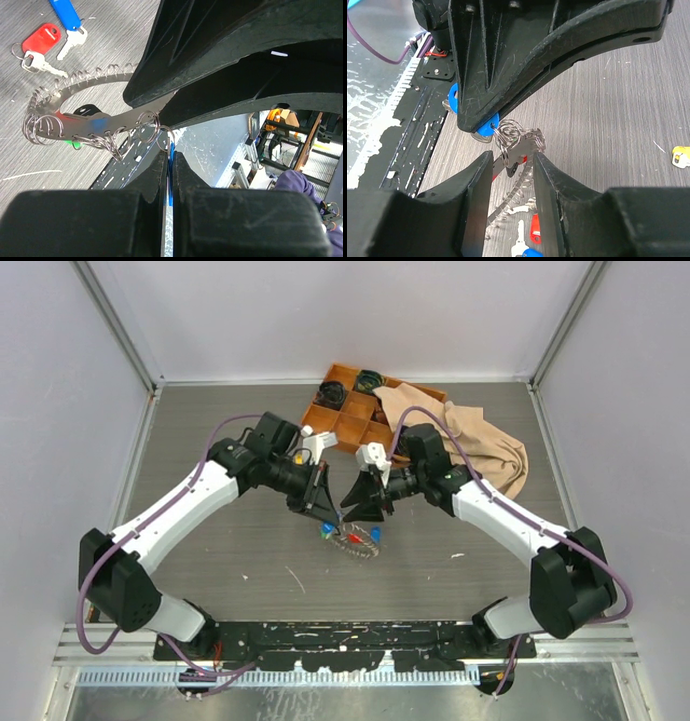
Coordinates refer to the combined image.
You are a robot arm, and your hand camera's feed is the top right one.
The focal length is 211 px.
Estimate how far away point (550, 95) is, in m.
0.405
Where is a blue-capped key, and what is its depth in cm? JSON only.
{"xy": [487, 127], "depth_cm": 13.5}
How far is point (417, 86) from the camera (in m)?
0.427
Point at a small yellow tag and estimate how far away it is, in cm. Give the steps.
Position in the image: (680, 157)
Opposite edges: (680, 146), (680, 168)
Size in pixels = 168 - 146 = 22 px
Actual size ≈ 3.6 cm
Distance from the camera = focal length × actual size / size in pixels = 211 × 3.6 / 22 = 34.5 cm
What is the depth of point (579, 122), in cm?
37.4
